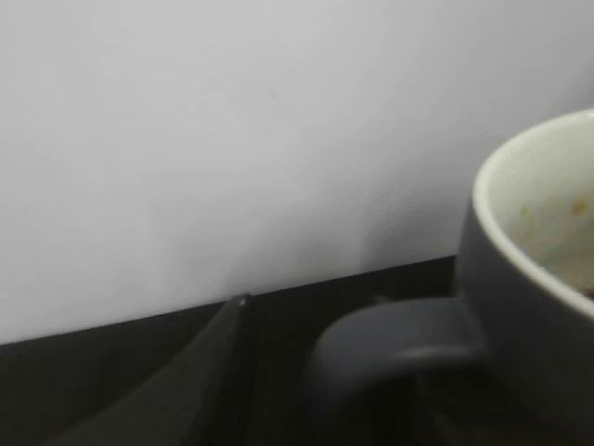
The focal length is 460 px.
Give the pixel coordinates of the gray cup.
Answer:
[520, 308]

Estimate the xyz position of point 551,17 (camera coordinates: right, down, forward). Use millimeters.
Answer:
(87, -65, 158)

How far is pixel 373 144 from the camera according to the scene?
174 mm

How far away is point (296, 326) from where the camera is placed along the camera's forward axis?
17.0 cm

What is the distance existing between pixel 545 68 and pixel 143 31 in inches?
5.54

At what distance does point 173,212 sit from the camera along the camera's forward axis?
0.18m

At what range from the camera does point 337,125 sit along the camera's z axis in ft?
0.56

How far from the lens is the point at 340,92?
0.17m

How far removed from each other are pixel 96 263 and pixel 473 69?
163mm

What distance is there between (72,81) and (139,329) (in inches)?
3.85

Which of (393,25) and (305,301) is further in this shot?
(305,301)

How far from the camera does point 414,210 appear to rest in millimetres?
187

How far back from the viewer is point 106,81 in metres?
0.16

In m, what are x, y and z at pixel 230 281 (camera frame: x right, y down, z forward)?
(-0.028, 0.031, 0.194)

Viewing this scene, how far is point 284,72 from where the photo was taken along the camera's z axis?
161 mm

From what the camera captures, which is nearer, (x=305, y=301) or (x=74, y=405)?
(x=74, y=405)

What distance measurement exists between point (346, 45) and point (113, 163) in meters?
0.09
